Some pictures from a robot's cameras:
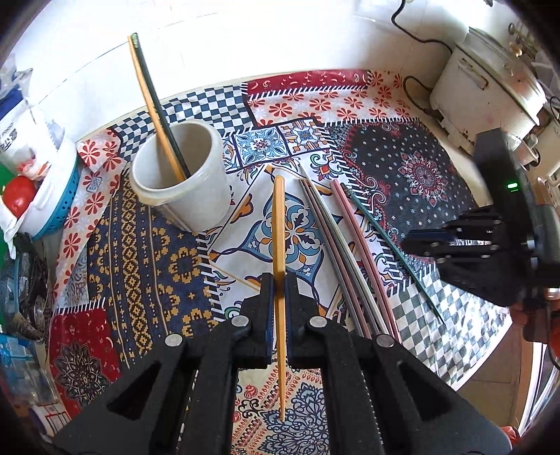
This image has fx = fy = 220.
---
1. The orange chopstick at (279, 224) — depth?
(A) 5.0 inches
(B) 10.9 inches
(A) 5.0 inches
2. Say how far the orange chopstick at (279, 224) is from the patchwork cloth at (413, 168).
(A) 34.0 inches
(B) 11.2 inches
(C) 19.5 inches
(B) 11.2 inches
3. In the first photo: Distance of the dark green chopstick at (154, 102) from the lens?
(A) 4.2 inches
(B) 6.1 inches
(B) 6.1 inches
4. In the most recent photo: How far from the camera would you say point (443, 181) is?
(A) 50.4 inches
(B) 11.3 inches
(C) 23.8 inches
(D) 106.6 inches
(B) 11.3 inches
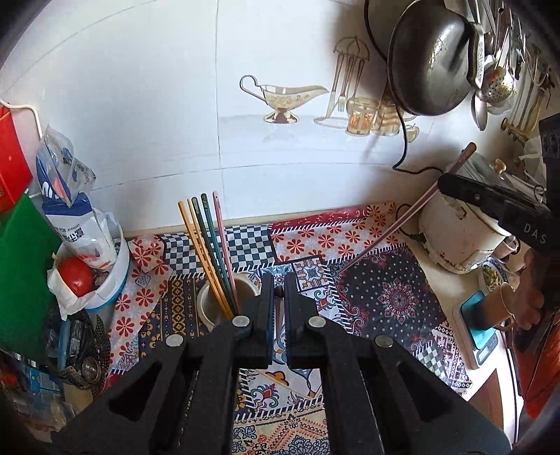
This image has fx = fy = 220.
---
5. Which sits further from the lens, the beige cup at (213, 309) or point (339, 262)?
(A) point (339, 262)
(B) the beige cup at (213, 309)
(A) point (339, 262)
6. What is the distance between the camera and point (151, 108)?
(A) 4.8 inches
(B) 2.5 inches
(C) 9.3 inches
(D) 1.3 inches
(C) 9.3 inches
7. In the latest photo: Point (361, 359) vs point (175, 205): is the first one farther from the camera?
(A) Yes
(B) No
(B) No
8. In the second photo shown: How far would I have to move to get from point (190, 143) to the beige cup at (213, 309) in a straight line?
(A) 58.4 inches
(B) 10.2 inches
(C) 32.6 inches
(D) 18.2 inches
(B) 10.2 inches
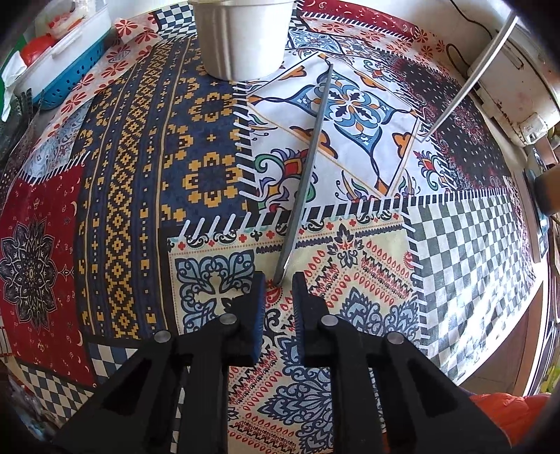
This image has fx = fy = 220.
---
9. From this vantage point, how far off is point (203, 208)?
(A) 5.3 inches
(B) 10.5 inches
(A) 5.3 inches
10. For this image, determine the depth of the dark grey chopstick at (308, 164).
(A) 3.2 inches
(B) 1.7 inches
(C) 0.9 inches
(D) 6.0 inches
(D) 6.0 inches
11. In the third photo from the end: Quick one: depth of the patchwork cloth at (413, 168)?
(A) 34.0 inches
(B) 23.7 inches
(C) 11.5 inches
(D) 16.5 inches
(C) 11.5 inches
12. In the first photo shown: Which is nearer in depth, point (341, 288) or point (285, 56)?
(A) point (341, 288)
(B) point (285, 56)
(A) point (341, 288)
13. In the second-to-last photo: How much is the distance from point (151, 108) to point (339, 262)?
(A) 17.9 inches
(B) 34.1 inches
(A) 17.9 inches
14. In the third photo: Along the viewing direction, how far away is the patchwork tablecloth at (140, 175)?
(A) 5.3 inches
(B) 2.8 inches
(A) 5.3 inches
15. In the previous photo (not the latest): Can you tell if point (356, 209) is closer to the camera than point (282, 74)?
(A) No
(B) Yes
(A) No
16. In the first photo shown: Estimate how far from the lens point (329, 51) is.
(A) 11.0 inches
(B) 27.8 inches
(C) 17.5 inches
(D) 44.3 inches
(A) 11.0 inches
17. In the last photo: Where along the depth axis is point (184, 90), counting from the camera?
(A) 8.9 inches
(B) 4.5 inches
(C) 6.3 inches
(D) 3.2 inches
(C) 6.3 inches
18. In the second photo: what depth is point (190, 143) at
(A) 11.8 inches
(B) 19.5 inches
(A) 11.8 inches
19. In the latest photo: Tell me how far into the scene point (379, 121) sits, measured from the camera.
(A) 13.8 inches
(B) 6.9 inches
(B) 6.9 inches
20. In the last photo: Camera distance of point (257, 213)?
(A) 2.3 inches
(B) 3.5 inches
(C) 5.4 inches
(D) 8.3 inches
(C) 5.4 inches
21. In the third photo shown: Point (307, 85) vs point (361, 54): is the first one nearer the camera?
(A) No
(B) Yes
(B) Yes
